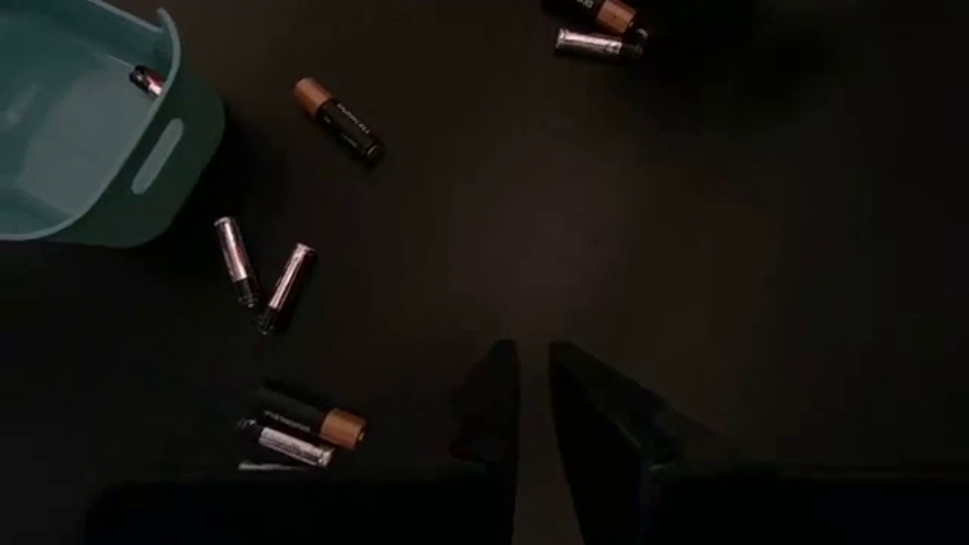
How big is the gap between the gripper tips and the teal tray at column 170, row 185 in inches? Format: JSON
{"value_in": 7.5}
